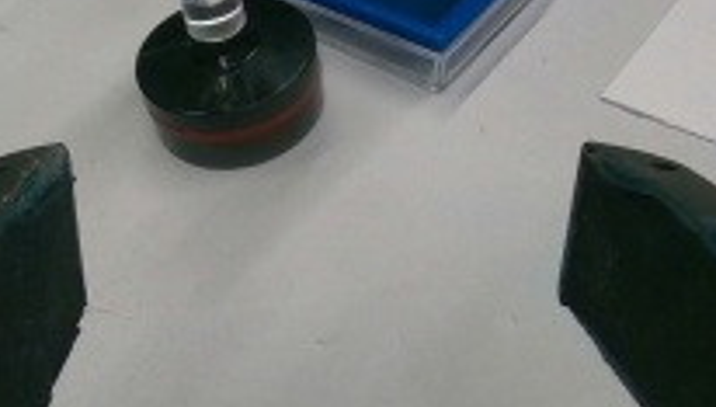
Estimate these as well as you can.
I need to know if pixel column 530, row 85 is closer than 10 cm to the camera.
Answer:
no
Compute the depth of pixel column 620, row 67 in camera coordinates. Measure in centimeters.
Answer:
roughly 22.9 cm
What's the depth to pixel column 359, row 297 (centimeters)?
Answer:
roughly 18.6 cm
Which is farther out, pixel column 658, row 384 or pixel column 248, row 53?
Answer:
pixel column 248, row 53
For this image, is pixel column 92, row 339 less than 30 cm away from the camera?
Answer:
yes
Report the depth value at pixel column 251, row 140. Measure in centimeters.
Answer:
roughly 21.0 cm
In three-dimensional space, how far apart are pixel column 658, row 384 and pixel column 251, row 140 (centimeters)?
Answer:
roughly 13.9 cm
